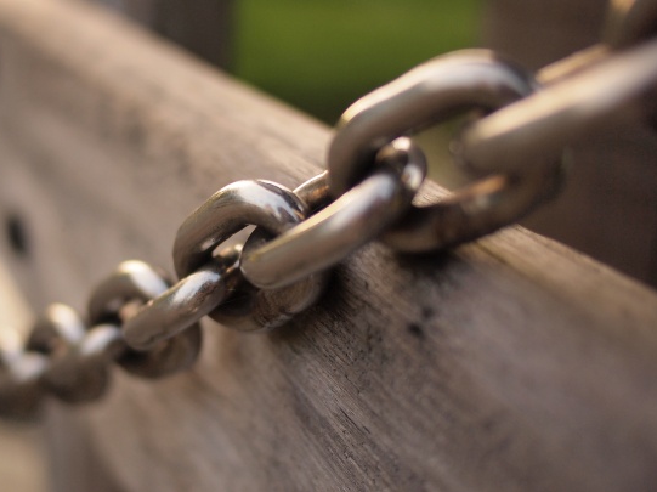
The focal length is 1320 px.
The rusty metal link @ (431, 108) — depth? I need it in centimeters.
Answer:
20.5 cm
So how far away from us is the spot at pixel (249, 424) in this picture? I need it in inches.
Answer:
11.4 in
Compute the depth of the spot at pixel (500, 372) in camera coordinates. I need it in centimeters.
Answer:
20.7 cm
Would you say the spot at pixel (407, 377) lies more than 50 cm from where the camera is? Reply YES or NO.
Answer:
NO
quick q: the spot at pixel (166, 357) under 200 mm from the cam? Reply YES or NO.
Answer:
NO
